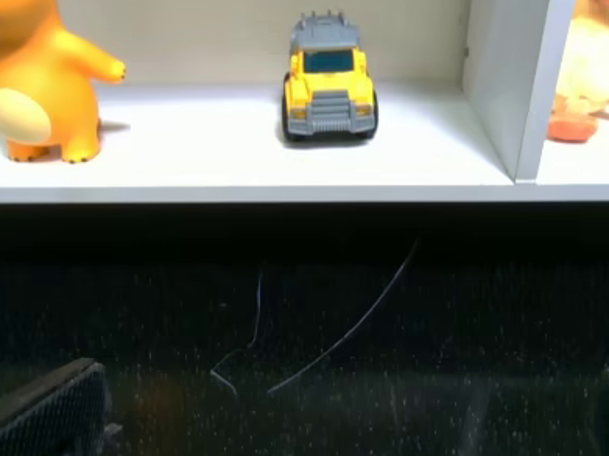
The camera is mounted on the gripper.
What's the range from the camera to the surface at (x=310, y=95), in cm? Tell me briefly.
The surface at (x=310, y=95) lies at roughly 32.0 cm from the camera.
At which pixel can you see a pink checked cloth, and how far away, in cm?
I can't see the pink checked cloth here.
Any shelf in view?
yes
